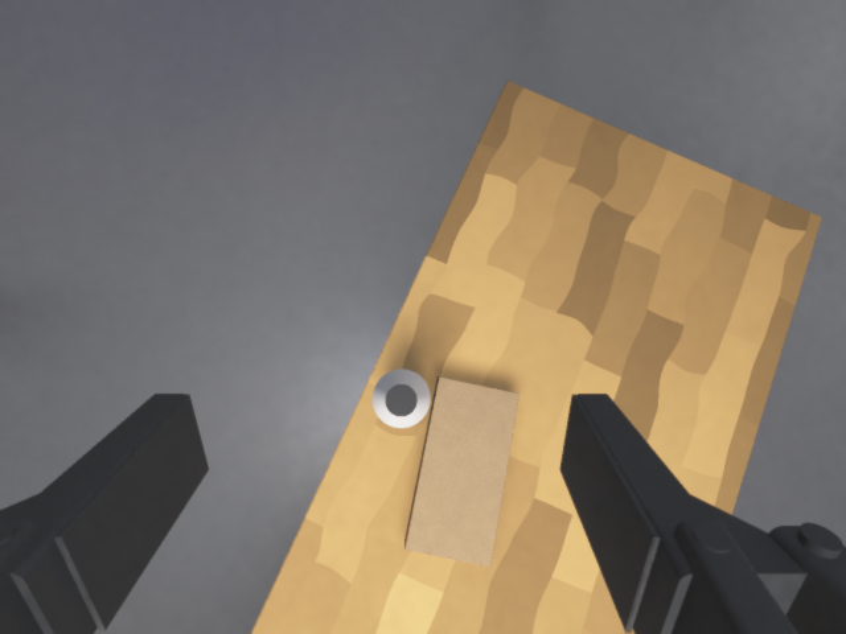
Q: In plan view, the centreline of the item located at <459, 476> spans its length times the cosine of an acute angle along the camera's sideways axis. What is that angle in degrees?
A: 78
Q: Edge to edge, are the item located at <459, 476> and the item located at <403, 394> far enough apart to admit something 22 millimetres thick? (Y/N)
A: N
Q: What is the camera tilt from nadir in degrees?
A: 9
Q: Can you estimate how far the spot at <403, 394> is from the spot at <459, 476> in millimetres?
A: 185
